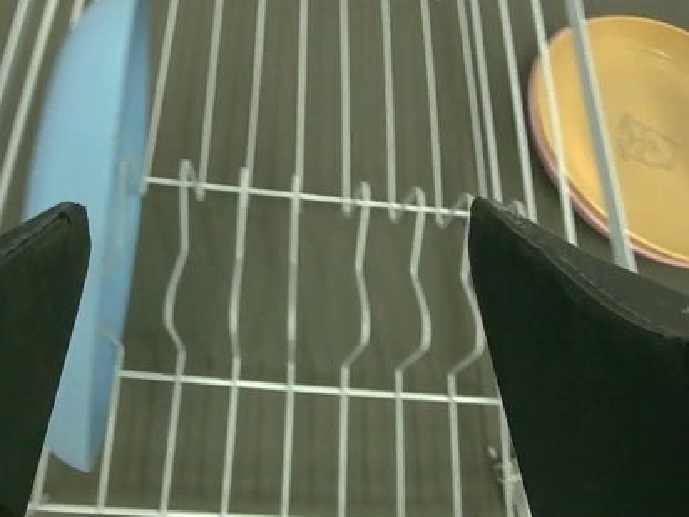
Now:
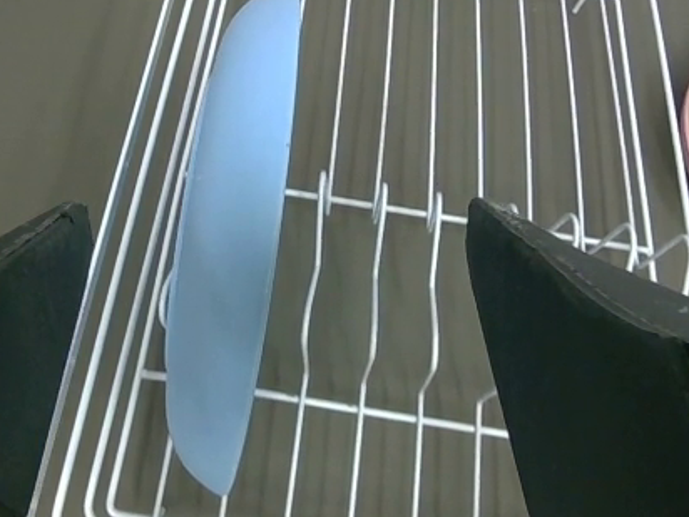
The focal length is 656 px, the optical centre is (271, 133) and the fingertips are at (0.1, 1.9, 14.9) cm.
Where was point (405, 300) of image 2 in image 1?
[272, 277]
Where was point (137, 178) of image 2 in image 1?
[1, 174]
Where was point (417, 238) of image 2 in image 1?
[280, 217]
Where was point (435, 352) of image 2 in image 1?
[292, 322]
